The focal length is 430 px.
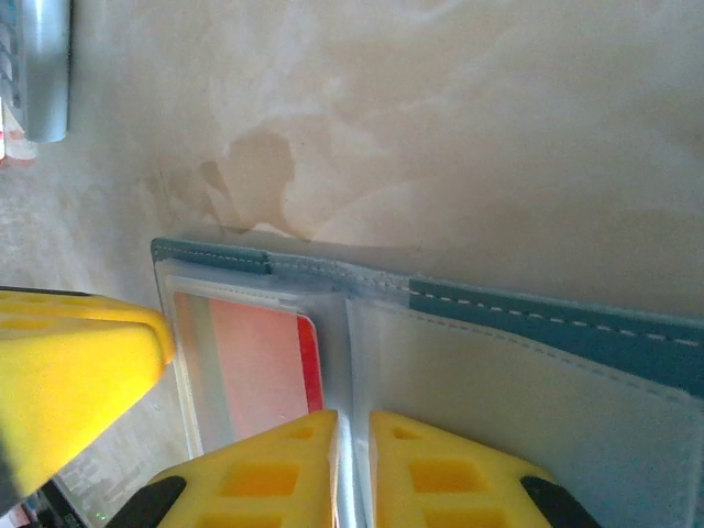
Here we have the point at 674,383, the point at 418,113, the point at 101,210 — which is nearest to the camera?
the point at 674,383

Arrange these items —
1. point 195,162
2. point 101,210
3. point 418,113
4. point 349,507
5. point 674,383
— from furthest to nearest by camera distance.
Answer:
point 101,210
point 195,162
point 349,507
point 418,113
point 674,383

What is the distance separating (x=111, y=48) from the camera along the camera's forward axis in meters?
0.143

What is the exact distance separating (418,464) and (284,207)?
0.065 metres

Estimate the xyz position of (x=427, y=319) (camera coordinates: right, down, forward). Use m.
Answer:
(0.014, 0.009, 0.080)

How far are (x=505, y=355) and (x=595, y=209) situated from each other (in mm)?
27

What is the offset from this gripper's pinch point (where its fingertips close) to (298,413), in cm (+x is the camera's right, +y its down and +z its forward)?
(-1.3, -0.3, 0.5)

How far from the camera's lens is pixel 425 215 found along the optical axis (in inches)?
3.18

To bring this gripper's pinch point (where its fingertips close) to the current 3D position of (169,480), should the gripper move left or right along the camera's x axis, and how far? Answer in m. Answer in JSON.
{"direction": "left", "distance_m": 0.027}

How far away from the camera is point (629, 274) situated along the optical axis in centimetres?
6.1

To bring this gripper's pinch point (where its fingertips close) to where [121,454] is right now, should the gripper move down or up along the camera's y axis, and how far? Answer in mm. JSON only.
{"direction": "down", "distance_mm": 71}

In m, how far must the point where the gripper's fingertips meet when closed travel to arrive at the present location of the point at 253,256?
0.052

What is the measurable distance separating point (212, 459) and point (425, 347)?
0.041 metres

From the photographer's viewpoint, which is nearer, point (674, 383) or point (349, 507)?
point (674, 383)

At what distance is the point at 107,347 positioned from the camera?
0.103 meters

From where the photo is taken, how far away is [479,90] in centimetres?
6.9

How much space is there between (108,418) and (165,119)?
8.6 centimetres

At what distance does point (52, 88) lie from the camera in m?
0.164

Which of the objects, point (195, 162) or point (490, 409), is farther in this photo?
point (195, 162)

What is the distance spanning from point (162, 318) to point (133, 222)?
0.054m

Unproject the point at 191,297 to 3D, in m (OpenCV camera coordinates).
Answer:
(-0.043, 0.008, 0.116)

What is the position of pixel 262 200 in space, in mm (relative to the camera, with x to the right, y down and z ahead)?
(-23, -17, 110)

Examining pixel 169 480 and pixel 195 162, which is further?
pixel 195 162

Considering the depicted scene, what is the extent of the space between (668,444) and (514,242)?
3.5 centimetres

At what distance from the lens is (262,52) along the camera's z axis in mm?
98

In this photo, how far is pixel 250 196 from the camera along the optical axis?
0.372ft

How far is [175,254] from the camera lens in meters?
0.140
